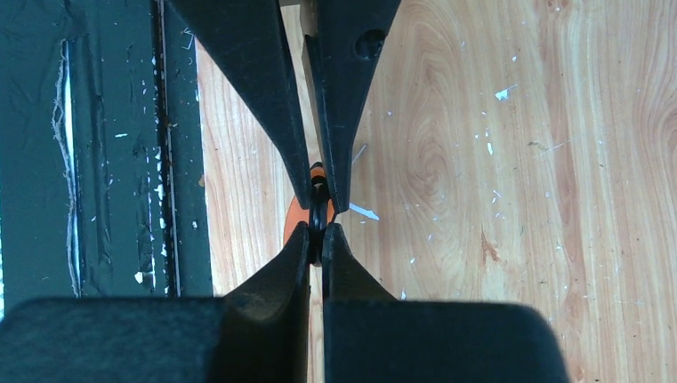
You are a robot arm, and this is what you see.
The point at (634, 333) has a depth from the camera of 11 inches.
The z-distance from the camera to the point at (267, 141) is 11 inches.
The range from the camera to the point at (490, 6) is 11 inches.
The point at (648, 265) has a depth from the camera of 11 inches.
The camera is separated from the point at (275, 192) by 11 inches.
